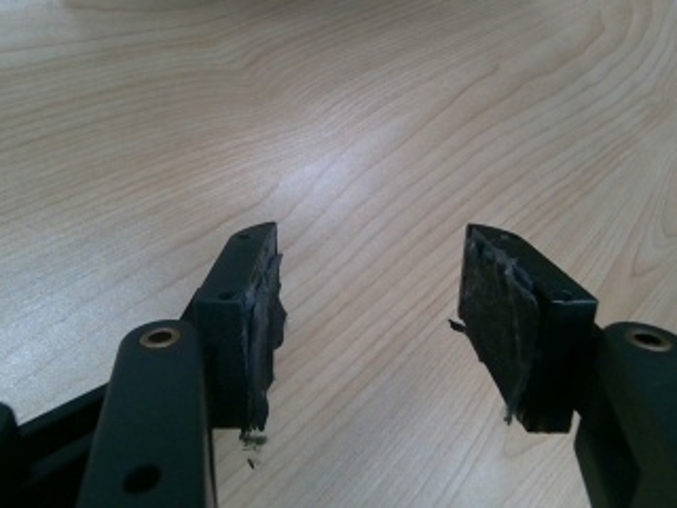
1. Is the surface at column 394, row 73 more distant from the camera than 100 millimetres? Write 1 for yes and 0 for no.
1
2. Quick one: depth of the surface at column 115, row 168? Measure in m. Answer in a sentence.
From where the picture was taken, the surface at column 115, row 168 is about 0.145 metres away.
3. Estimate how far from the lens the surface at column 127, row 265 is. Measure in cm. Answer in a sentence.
The surface at column 127, row 265 has a depth from the camera of 13.7 centimetres.
